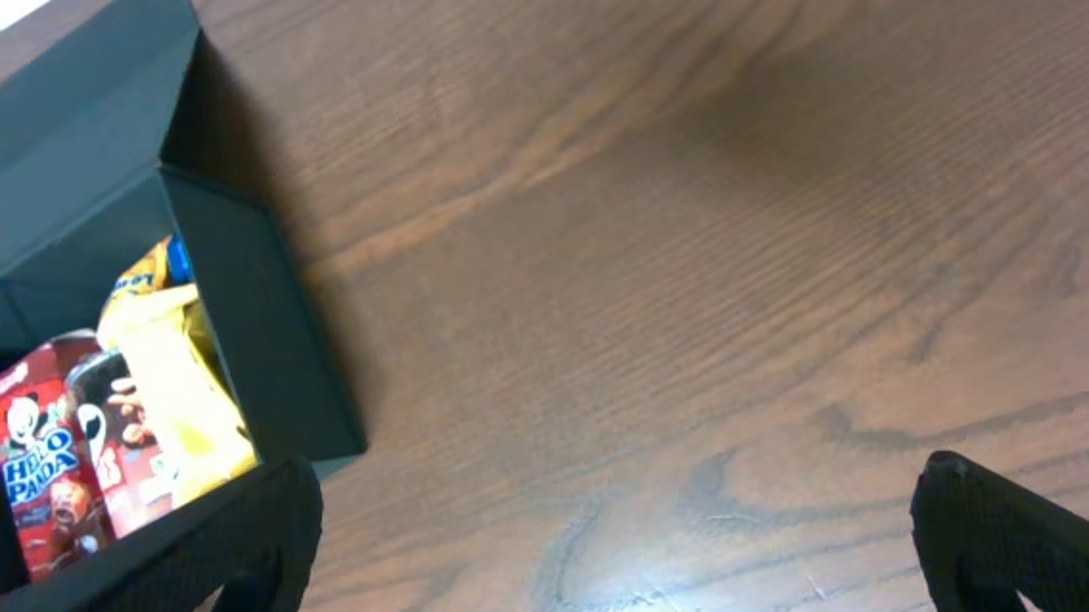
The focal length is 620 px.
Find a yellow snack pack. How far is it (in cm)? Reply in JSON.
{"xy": [156, 327], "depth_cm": 32.0}
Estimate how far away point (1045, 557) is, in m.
0.067
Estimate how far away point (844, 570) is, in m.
0.292
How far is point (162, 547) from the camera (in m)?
0.066
